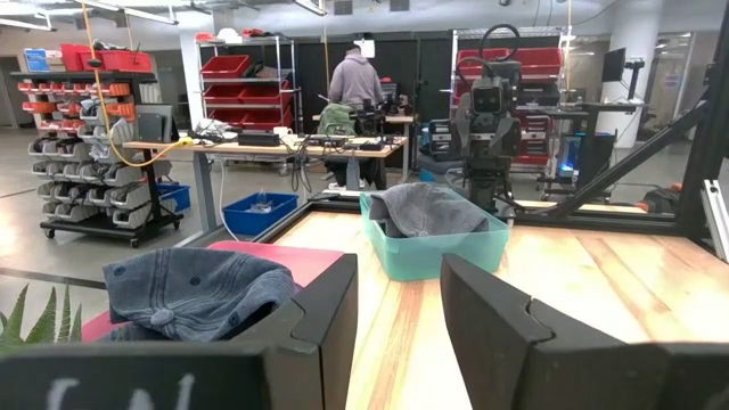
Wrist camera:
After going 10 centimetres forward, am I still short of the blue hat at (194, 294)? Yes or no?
yes

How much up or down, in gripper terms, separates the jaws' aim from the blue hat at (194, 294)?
14.3 centimetres down

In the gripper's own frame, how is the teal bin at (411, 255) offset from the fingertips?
4.9 centimetres right, 17.8 centimetres down, 35.8 centimetres forward

